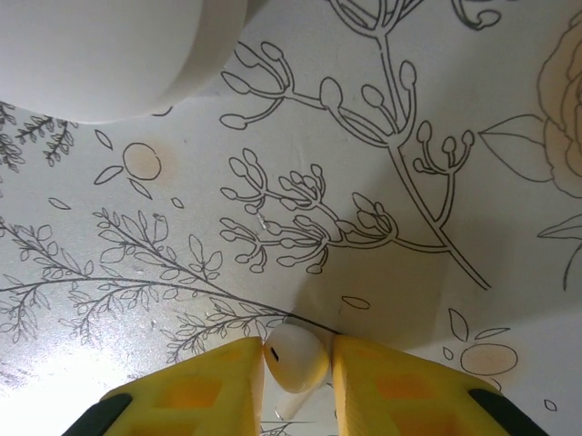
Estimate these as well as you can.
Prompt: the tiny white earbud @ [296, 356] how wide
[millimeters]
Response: Roughly 14 mm.

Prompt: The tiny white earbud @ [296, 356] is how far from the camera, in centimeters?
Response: Somewhere near 8.6 cm.

